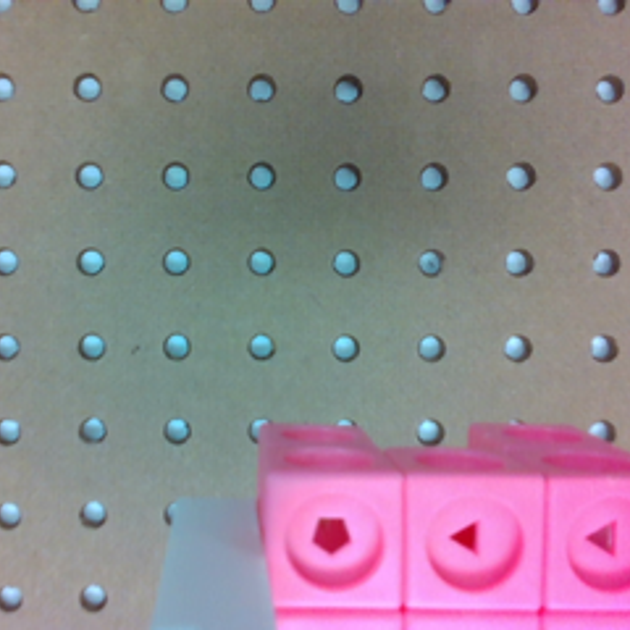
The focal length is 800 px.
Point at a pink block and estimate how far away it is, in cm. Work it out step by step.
Location: (473, 502)
Edge pixels: (408, 530), (542, 530)
Size in pixels = 542 - 408 = 134 px
True size ~ 1.8 cm
Distance from the camera = focal length * true size / size in pixels = 800 * 1.8 / 134 = 10.7 cm
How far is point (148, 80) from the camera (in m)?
0.235
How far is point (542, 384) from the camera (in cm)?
24.0
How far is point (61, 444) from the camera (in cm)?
24.1
